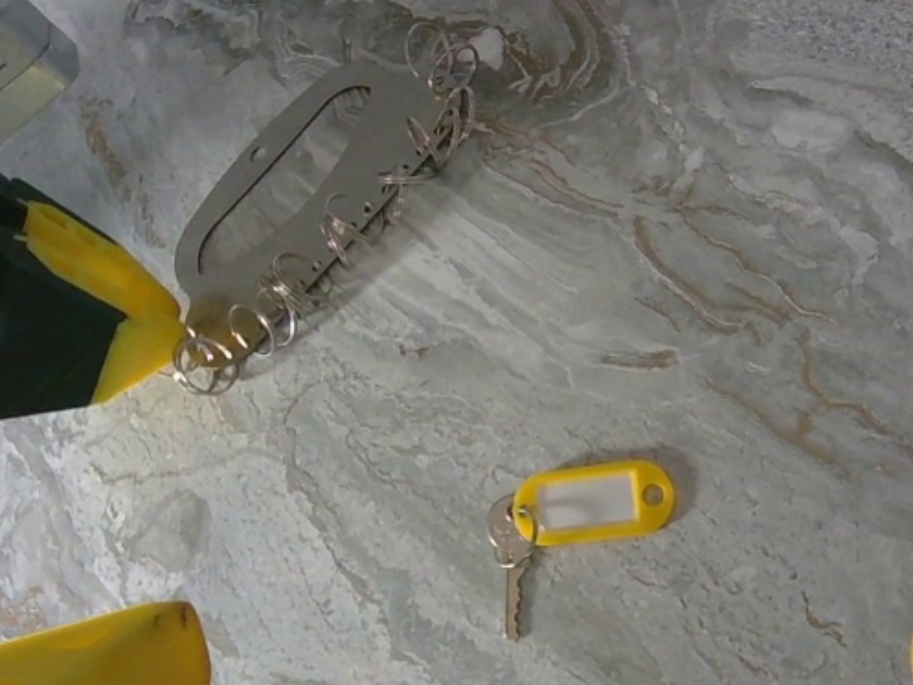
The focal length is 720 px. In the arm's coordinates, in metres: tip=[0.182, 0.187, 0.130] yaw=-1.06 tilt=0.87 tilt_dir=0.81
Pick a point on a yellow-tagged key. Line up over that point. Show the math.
Yellow-tagged key: at (601, 502)
Going straight down, the gripper lands at: (700, 635)
Gap right in the picture ≈ -0.026 m
Gap up in the picture ≈ 0.038 m
Picture right, in the arm's axes = (cos(yaw), sin(yaw)) = (cos(-1.06), sin(-1.06)) = (0.489, -0.872)
Picture up, in the arm's axes = (-sin(yaw), cos(yaw)) = (0.872, 0.489)
Move = gap right · picture right + gap up · picture up = -0.026 · (0.489, -0.872) + 0.038 · (0.872, 0.489) = (0.020, 0.041) m
New position = tip + move = (0.182, 0.187) + (0.020, 0.041) = (0.202, 0.228) m
Length of the move = √(0.020² + 0.041²) = 0.046 m
Lined up before the move (within 0.02 m)? 0.046 ≥ 0.02, so no
